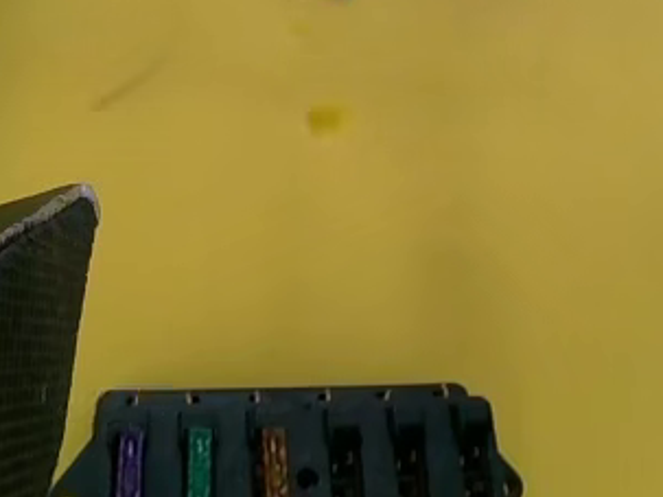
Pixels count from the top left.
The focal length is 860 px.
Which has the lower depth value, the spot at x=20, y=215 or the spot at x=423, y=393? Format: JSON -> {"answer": "spot at x=20, y=215"}
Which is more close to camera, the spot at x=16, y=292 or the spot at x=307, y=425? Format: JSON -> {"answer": "spot at x=16, y=292"}
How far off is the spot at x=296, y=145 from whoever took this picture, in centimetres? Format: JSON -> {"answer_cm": 26.2}
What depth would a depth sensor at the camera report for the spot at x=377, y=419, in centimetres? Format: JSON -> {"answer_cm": 20.2}
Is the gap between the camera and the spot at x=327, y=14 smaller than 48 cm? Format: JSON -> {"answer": true}
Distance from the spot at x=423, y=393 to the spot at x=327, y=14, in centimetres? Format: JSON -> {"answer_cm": 13.7}
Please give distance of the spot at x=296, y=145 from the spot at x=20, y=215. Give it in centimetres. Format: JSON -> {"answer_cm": 17.8}
